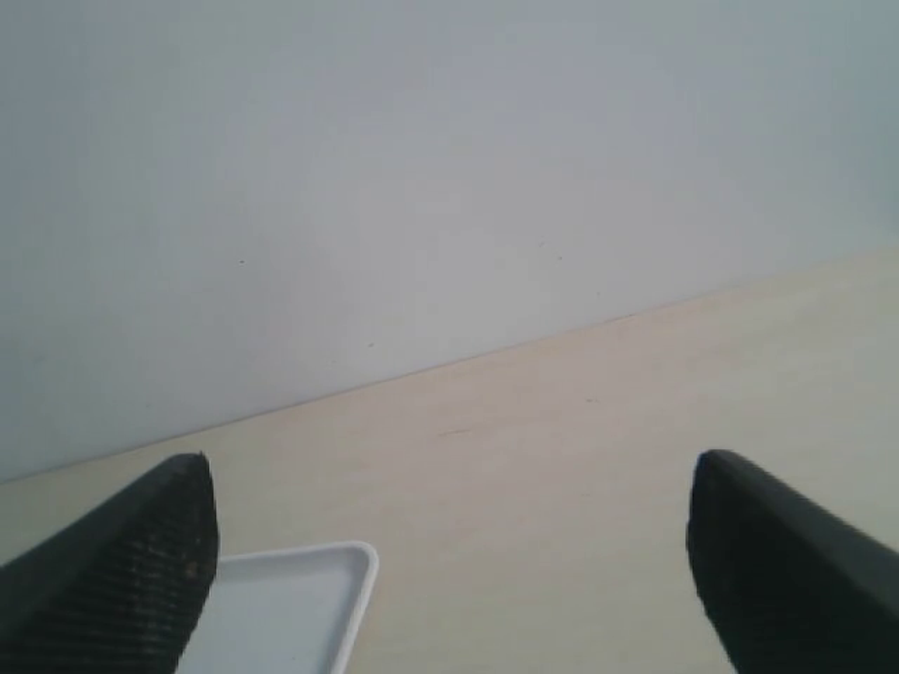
The image puts the white tray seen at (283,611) at a depth of 0.450 m.
In the photo, the white tray is found to the left of the gripper.
